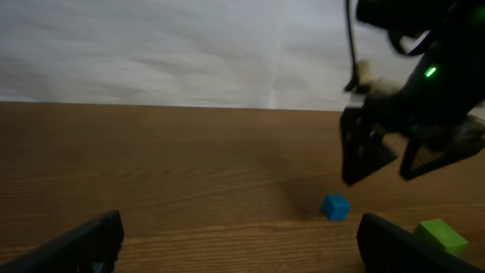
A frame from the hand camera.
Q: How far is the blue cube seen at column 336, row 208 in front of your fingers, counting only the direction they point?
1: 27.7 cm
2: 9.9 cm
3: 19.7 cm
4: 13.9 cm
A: 3
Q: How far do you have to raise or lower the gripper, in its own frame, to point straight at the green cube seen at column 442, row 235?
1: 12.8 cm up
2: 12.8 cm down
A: 2
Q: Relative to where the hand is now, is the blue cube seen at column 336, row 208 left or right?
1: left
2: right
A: 2
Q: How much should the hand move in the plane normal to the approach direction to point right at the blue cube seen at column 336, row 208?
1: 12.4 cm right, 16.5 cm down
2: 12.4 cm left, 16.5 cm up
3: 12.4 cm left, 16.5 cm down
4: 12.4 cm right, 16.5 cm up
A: 1
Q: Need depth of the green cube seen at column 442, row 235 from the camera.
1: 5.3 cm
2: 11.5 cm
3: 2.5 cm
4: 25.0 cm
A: 4
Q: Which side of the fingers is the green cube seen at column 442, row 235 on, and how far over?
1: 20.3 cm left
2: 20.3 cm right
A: 2
